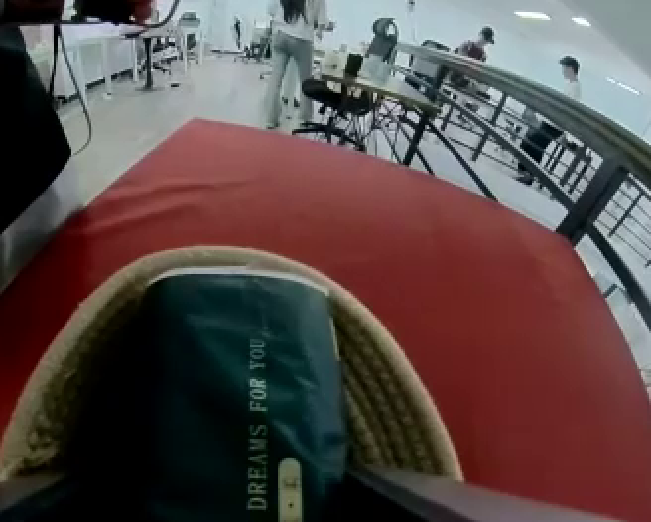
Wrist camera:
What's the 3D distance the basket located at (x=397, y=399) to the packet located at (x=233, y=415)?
2.8 in

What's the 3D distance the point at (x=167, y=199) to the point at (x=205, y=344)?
10.5 in

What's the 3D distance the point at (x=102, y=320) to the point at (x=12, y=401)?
4.9 in

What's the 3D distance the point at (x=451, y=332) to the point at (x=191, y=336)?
10.2 in

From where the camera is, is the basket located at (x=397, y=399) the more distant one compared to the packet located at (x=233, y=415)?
yes

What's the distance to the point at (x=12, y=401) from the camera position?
4.1 in

